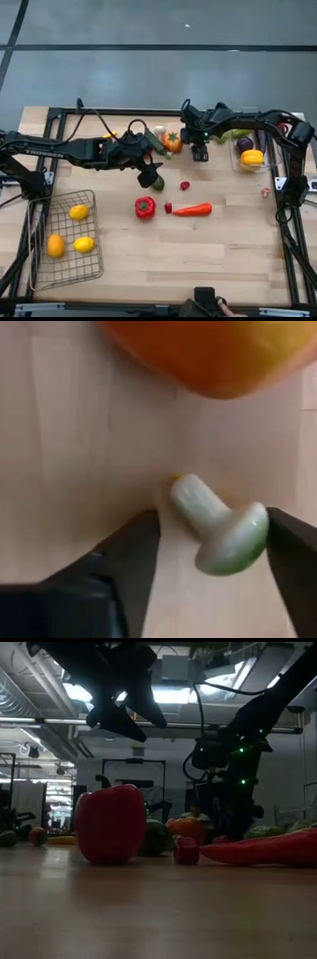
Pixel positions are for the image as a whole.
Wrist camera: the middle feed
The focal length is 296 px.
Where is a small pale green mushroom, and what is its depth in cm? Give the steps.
Position in the image: (217, 528)
Endpoints: (194, 529), (262, 504)
Span in pixels = sqrt((262 - 194)**2 + (529 - 504)**2) = 72 px
True span ~ 2.3 cm
Depth = focal length * true span / span in pixels = 296 * 2.3 / 72 = 9.5 cm
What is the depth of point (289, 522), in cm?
9.1
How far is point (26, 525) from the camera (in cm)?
10.0
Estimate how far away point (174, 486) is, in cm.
10.0
